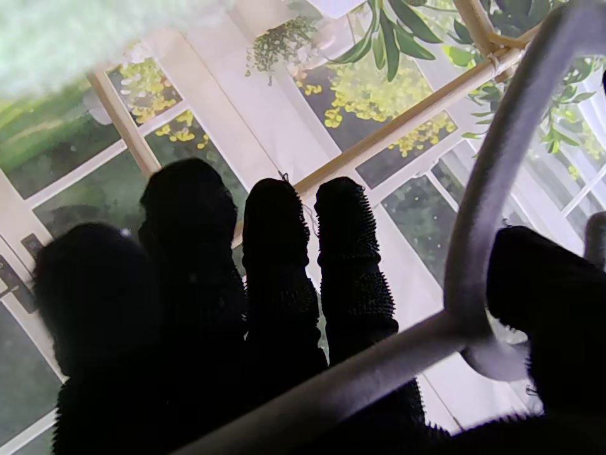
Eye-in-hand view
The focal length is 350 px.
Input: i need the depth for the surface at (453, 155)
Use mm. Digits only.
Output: 481
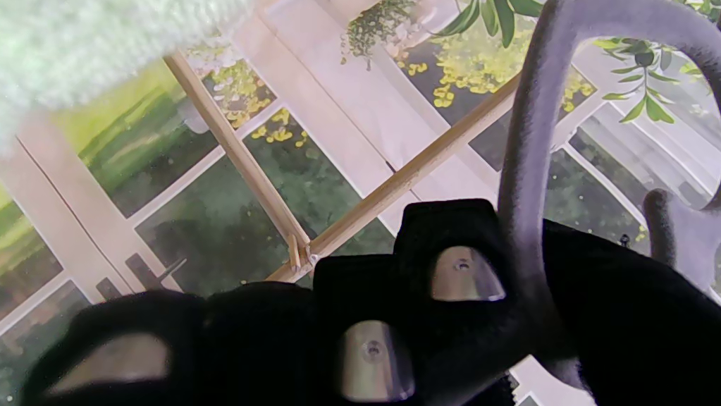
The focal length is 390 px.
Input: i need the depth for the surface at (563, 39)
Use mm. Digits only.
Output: 101
